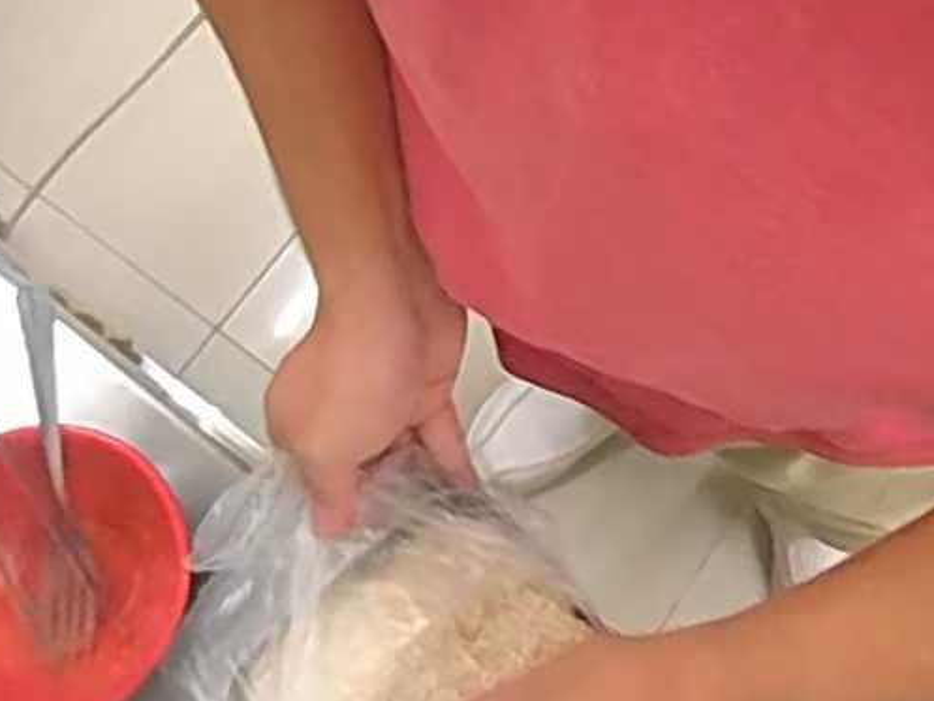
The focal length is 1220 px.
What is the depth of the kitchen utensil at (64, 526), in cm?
55.2
